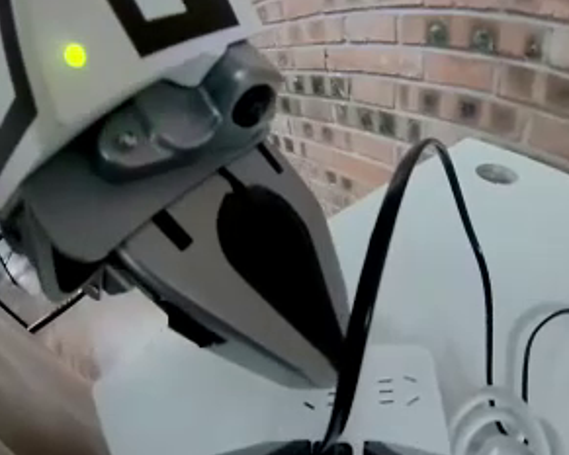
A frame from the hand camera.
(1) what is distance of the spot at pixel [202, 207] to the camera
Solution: ~11.8 cm.
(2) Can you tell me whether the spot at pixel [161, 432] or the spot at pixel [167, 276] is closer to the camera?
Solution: The spot at pixel [167, 276].
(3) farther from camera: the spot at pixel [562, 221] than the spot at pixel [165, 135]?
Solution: Yes.
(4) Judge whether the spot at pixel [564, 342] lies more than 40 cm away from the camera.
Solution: No.
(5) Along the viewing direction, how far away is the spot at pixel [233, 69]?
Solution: ~10.5 cm.
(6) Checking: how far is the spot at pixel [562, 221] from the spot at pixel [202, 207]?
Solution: ~35.7 cm.
